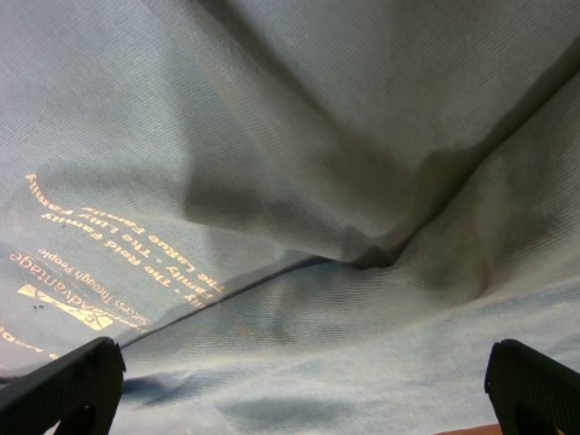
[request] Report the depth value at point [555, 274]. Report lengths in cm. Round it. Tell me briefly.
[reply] About 11 cm from the camera.
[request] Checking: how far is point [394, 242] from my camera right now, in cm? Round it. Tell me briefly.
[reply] 11 cm, roughly.
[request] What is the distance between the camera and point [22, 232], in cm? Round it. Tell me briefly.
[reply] About 16 cm.
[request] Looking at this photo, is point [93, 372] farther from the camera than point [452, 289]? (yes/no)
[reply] no
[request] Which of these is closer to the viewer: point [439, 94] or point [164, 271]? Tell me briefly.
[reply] Point [439, 94] is in front.
